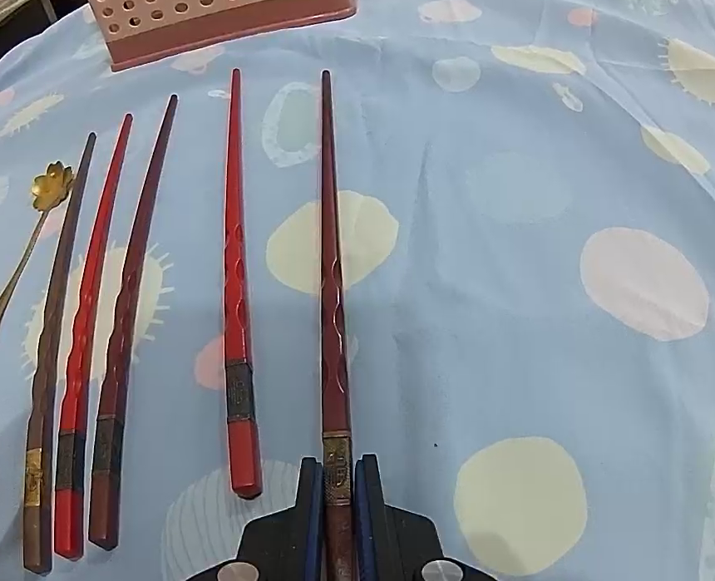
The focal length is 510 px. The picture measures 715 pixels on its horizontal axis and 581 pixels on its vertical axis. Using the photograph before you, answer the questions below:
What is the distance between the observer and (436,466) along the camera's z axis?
0.124 m

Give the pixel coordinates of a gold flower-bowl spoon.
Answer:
[22, 263]

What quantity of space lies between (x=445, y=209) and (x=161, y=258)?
0.107 metres

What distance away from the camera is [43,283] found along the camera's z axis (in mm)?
193

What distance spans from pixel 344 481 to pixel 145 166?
0.606ft

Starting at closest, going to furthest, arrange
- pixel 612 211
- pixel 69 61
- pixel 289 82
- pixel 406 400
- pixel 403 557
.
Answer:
1. pixel 403 557
2. pixel 406 400
3. pixel 612 211
4. pixel 289 82
5. pixel 69 61

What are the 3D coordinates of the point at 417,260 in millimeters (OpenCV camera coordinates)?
(20, -10, 168)

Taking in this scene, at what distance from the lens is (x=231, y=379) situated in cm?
14.7

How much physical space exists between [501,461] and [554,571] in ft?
0.104

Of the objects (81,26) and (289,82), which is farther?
(81,26)

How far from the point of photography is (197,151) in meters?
0.231

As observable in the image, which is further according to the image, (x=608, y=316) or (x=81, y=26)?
(x=81, y=26)

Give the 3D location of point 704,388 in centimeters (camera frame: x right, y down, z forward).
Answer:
(10.1, 2.5, 12.2)

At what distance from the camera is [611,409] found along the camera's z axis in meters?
0.125

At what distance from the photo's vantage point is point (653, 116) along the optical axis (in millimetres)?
205

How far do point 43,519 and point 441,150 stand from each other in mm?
197

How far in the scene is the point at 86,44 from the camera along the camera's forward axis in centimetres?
39.3

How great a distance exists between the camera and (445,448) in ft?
0.417
